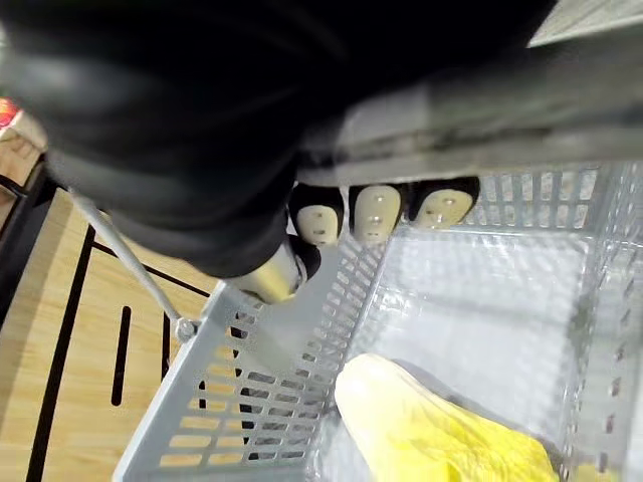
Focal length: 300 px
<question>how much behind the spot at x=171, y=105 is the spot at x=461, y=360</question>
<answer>8.9 inches</answer>
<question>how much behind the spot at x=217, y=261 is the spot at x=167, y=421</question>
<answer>4.1 inches</answer>
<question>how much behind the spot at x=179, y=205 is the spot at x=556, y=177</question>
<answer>6.8 inches</answer>
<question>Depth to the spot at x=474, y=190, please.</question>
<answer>3.4 inches</answer>
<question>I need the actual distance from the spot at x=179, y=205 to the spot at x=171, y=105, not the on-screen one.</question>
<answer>0.7 inches</answer>
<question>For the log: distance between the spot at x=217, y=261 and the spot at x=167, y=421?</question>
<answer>6.0 inches</answer>
